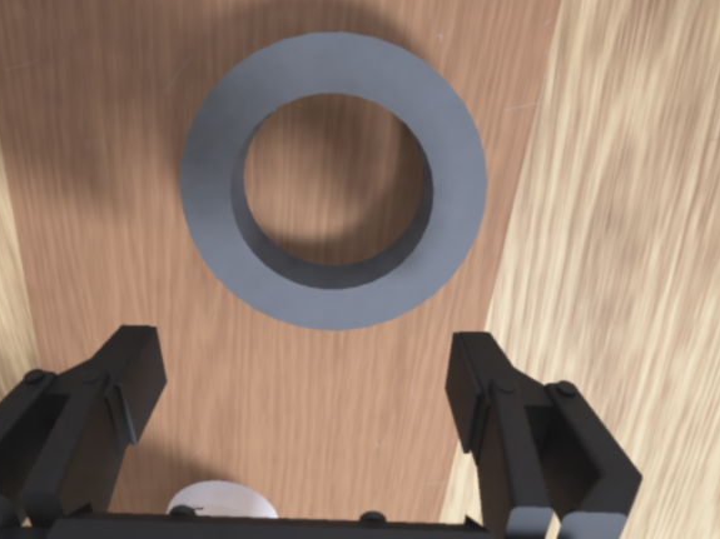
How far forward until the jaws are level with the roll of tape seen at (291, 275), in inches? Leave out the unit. 1.9
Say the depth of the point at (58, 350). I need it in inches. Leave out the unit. 9.0
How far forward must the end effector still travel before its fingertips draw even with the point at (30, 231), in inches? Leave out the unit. 2.7
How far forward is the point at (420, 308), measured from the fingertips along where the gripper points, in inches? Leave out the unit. 2.5
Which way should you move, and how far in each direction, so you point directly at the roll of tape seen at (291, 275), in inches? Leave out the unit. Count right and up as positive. -0.3, 0.1
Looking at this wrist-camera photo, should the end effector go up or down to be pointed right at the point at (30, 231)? up
